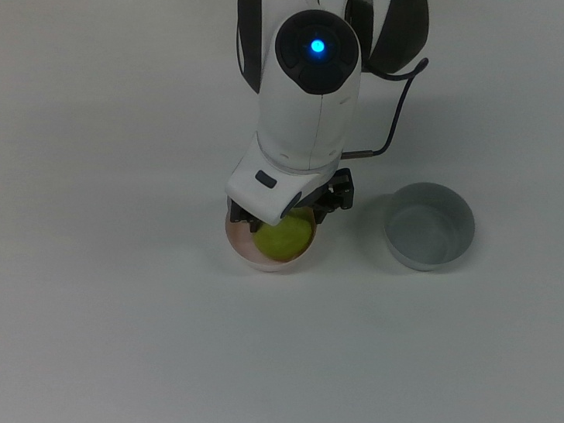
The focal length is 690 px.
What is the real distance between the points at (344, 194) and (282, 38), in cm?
27.8
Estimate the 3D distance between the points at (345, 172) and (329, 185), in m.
0.025
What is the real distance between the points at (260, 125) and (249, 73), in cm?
5.1
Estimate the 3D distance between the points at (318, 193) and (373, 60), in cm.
15.7
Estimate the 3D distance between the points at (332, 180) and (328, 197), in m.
0.052
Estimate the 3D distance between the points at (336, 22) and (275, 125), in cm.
10.2
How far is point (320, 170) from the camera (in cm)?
66.6
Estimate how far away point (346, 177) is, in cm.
79.2
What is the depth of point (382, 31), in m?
0.626
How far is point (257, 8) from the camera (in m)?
0.611
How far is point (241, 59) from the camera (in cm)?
63.9
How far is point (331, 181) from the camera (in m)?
0.790
